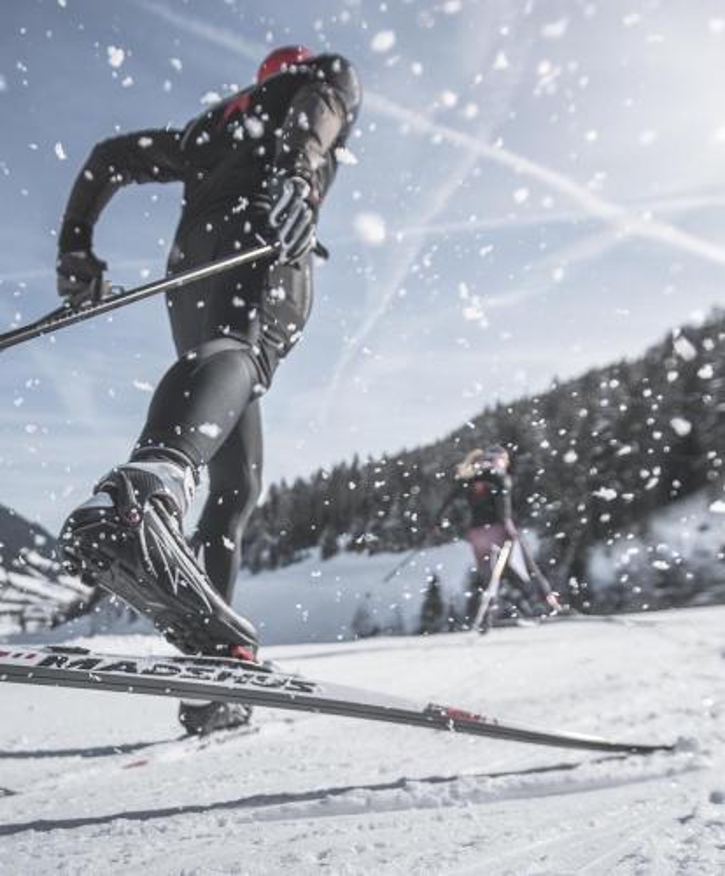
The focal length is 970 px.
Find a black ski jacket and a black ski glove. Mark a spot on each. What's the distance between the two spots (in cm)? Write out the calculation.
Black ski jacket: at (228, 149), depth ~ 245.1 cm
Black ski glove: at (293, 218), depth ~ 210.9 cm
Offset in the image plane ~ 31.5 cm
Depth offset = 245.1 - 210.9 = 34.2 cm
Distance = sqrt(offset in the image plane**2 + depth offset**2) = sqrt(31.5**2 + 34.2**2) = 46.5 cm
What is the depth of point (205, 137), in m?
2.508
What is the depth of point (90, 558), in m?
1.744
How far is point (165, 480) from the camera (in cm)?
177.3
